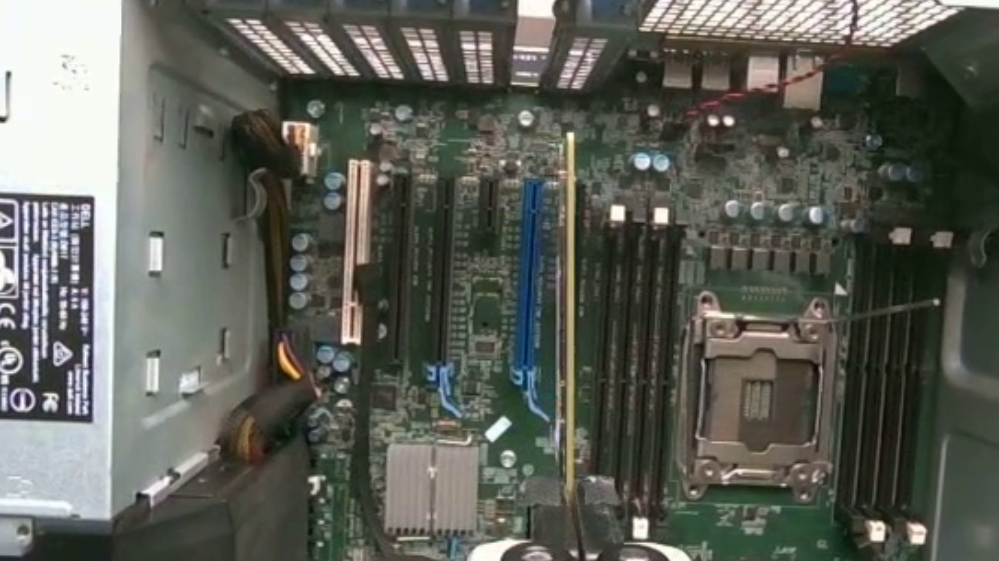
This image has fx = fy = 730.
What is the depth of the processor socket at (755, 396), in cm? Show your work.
Physical size ≈ 8.2 cm
Opposite edges: (751, 483), (759, 318)
Size in the image = sqrt((759 - 751)^2 + (483 - 318)^2) = 165 px
Depth = focal length * physical size / size in the image = 730 * 8.2 / 165 = 36.3 cm
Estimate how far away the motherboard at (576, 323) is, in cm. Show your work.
Physical size ≈ 31.9 cm
Opposite edges: (293, 318), (937, 330)
Size in the image = sqrt((937 - 293)^2 + (330 - 318)^2) = 644 px
Depth = focal length * physical size / size in the image = 730 * 31.9 / 644 = 36.2 cm
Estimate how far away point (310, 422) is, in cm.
34.4
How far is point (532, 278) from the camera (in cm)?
34.5
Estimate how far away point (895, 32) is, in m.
0.295
